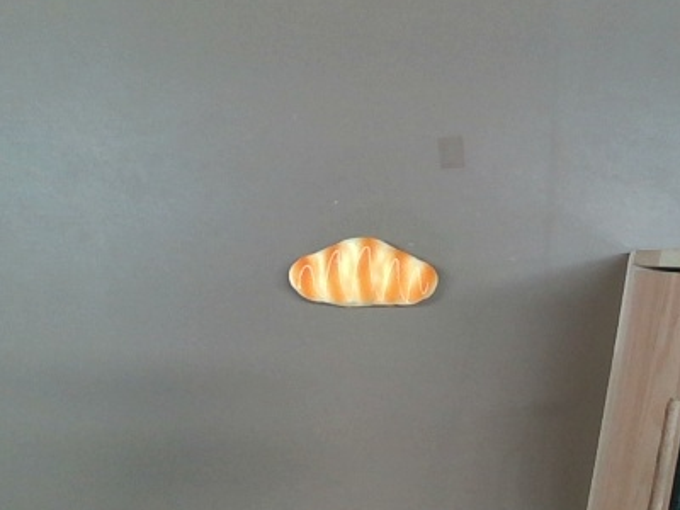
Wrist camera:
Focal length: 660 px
Camera distance of the small toy bread roll at (364, 274)?

59.2 centimeters.

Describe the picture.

An orange and cream toy bread roll with white squiggly lines lies on a plain grey surface, with part of a light wooden object at the lower right.

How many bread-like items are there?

Just one

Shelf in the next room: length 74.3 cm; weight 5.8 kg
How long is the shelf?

The shelf is 74.3 cm long.

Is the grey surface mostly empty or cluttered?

Mostly empty

Determine whether the spot at (141, 351) is positioned at a distance of less than 35 centimeters from the camera. Return a boolean.

False

